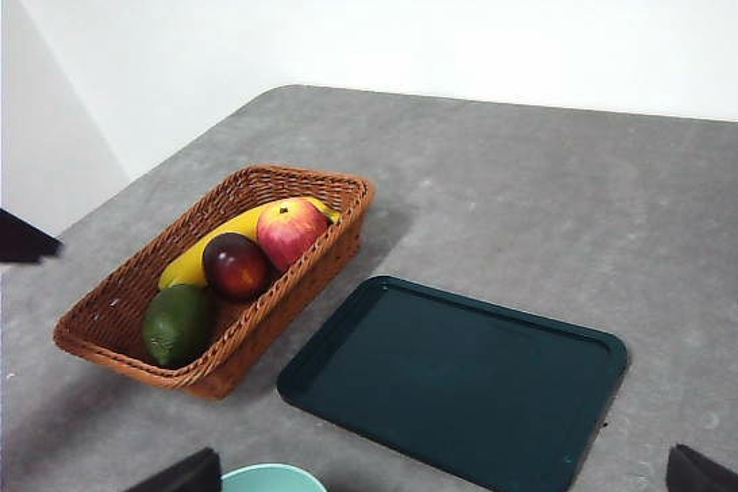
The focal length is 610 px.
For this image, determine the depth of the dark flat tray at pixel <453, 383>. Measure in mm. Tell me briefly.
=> The depth is 494 mm.
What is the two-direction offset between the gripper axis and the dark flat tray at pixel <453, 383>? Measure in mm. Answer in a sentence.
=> The gripper should go 8 mm to the right and 155 mm down.
